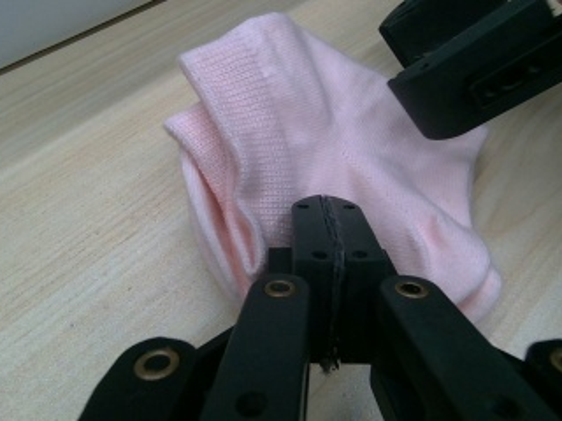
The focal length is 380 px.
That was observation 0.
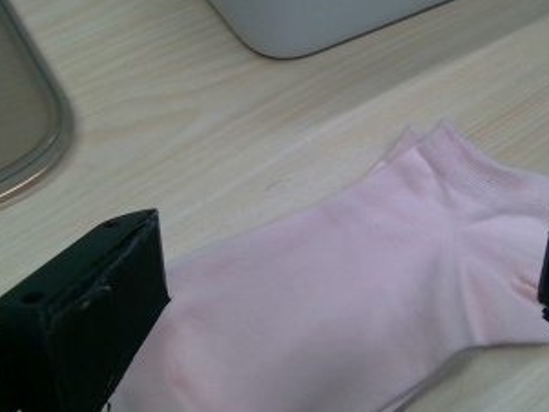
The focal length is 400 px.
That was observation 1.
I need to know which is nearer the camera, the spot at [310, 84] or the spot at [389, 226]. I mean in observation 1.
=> I'd say the spot at [389, 226].
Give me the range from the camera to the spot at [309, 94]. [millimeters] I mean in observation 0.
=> Approximately 97 millimeters.
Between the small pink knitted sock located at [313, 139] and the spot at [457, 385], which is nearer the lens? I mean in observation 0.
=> The spot at [457, 385] is closest.
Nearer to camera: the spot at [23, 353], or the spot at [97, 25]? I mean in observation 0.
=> The spot at [23, 353] is closest.
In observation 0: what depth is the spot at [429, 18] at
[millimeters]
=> Looks like 130 millimeters.
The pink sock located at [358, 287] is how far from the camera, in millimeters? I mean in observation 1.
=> About 157 millimeters.
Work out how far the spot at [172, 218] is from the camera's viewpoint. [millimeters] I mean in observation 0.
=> It's 124 millimeters away.
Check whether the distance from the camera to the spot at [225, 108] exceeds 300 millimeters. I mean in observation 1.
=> nope
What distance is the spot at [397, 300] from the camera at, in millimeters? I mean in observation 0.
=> 63 millimeters from the camera.
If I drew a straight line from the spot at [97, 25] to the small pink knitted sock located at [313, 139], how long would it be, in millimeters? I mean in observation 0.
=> Roughly 126 millimeters in a straight line.
